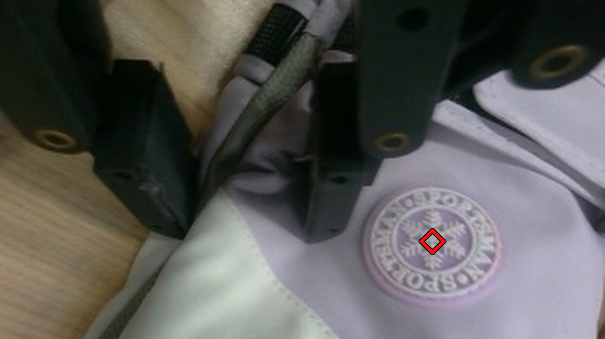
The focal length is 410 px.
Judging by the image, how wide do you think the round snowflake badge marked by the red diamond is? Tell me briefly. 0.036 meters, roughly.
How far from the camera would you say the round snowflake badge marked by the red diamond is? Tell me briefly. Roughly 0.103 meters.
